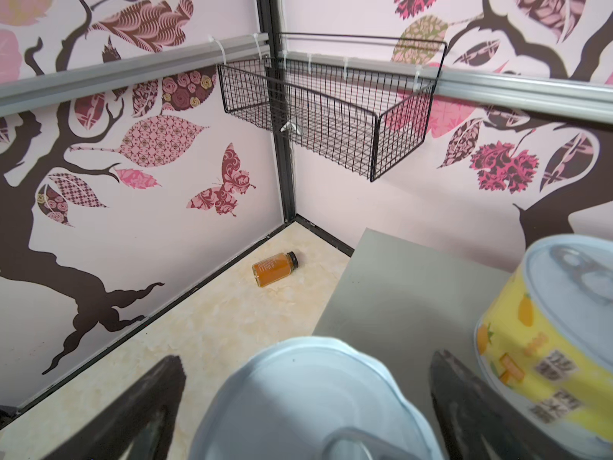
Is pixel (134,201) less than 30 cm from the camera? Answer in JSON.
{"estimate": false}
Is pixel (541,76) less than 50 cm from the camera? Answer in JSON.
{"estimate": true}
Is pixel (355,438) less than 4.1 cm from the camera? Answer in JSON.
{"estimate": false}
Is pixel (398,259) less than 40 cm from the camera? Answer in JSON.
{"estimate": true}
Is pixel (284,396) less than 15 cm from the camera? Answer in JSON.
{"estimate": true}
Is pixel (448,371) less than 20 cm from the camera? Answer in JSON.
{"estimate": true}
